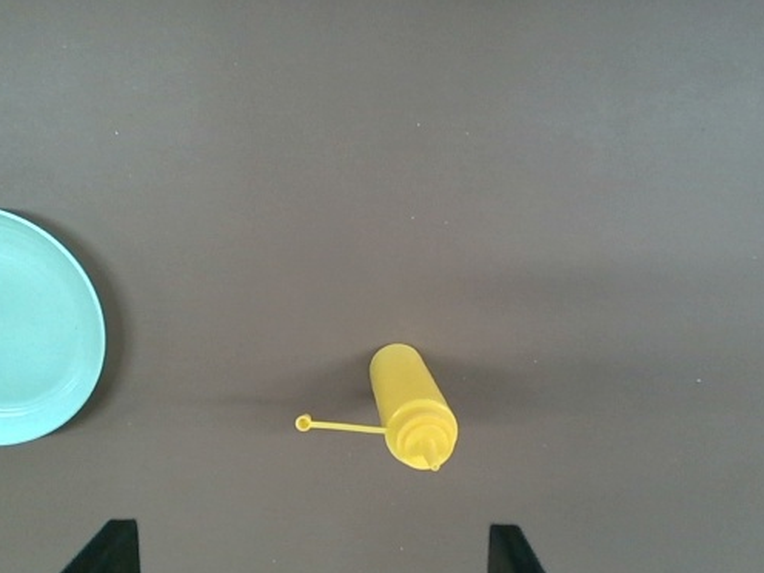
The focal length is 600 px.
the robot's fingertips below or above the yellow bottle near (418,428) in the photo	below
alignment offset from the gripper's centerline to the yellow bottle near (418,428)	right by 5.0 cm / down by 3.3 cm
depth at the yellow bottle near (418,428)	37.3 cm
